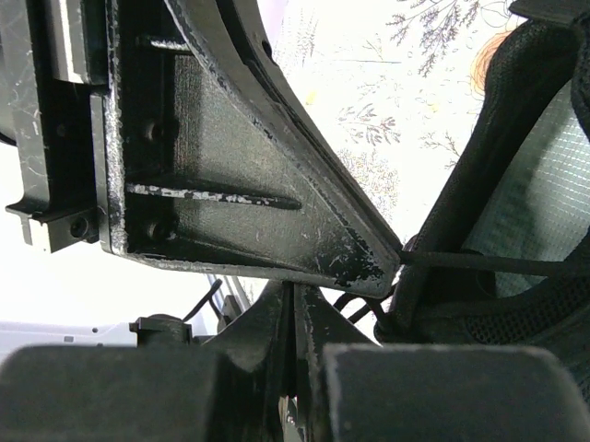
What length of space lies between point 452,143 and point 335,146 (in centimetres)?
14.2

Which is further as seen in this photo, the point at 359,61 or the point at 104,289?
the point at 104,289

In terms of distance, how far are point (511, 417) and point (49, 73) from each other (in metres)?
0.118

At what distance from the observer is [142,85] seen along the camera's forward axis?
10.8cm

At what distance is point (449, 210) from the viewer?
147 mm

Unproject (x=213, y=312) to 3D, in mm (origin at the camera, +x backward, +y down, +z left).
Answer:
(-626, 144, 128)

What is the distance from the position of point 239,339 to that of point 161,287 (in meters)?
0.757

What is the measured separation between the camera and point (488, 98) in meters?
0.120

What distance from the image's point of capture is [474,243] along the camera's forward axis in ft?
0.531

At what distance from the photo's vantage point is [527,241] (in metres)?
0.155

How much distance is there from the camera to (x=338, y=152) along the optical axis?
381mm

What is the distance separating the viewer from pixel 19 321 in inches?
14.68

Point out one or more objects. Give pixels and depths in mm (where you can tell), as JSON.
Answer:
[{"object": "thin lace", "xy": [546, 265]}, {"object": "pale insole", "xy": [537, 212], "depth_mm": 152}]

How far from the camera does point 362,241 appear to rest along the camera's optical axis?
0.364ft

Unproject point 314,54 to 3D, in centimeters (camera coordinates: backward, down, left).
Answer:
(-44.8, -18.7, -2.2)

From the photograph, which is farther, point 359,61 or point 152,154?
point 359,61

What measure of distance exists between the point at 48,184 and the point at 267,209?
60 millimetres

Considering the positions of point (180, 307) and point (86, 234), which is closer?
point (86, 234)
